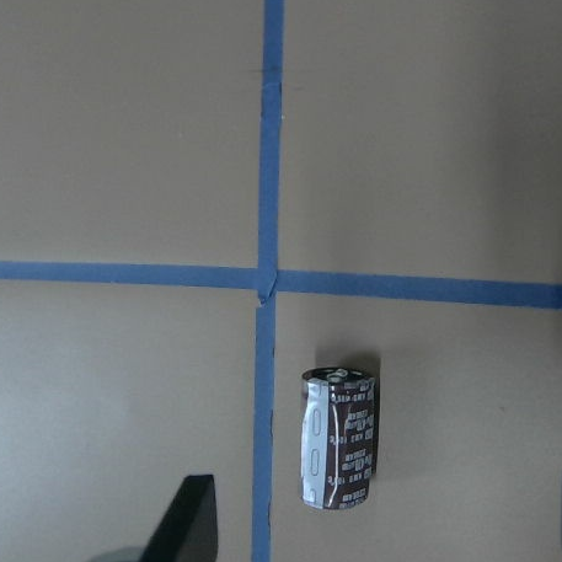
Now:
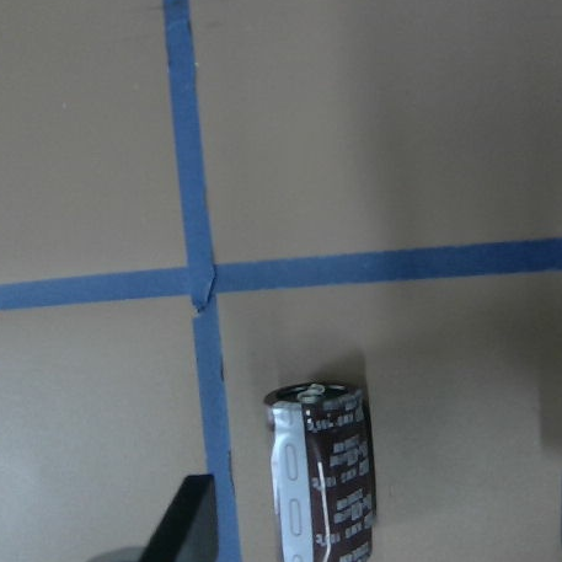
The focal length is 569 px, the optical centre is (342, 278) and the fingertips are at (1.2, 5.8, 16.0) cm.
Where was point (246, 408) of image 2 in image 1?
[288, 380]
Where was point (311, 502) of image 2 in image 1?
[327, 452]
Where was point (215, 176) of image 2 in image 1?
[286, 203]
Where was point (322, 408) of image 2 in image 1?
[343, 387]
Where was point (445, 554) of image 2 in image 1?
[423, 507]
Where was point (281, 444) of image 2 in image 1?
[310, 409]
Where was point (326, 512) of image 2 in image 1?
[337, 461]
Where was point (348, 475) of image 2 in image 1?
[356, 437]
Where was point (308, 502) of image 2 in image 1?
[325, 452]
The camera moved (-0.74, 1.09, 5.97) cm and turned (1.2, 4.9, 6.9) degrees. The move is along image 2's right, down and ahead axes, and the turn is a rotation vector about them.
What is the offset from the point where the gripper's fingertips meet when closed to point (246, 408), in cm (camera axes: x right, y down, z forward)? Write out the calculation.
In image 1: (288, 380)
Lens distortion: small
Without the rotation = (288, 380) rotated by (-1.2, -4.9, -6.9) degrees = (252, 402)
Parallax in x = 252 - 246 = 6 px, too small to triangulate
Estimated depth ≈ 19.6 cm
Right of the camera = (x - centre x) * depth / focal length = (246 - 342) * 19.6 / 569 = -3.3 cm
Down from the camera = (y - centre y) * depth / focal length = (408 - 278) * 19.6 / 569 = 4.5 cm
Offset = (right, down, depth) - fingertips = (-3.3, 4.5, 19.6) - (1.2, 5.8, 16.0) = (-4.5, -1.3, 3.6) cm
Would closing now pinch that exact spot? no
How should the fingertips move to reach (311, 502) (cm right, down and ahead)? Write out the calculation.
In image 1: (327, 452)
Lens distortion: small
Without the rotation = (327, 452) rotated by (-1.2, -4.9, -6.9) degrees = (300, 469)
Parallax in y = 469 - 502 = -33 px
Pixels from centre = 469 - 278 = 191 px
Depth = (focal length * move down - pixels from centre * move ahead) / parallax = (569 * 1.09 - 191 * 5.97) / (-33) = (620.21 - 1140.27) / (-33) = -520.06 / (-33) = 15.8 cm
Right of the camera = (x - centre x) * depth / focal length = (311 - 342) * 15.8 / 569 = -0.9 cm
Down from the camera = (y - centre y) * depth / focal length = (502 - 278) * 15.8 / 569 = 6.2 cm
Offset = (right, down, depth) - fingertips = (-0.9, 6.2, 15.8) - (1.2, 5.8, 16.0) = (-2.1, 0.4, -0.2) cm
Would closing now pinch that exact spot? maybe
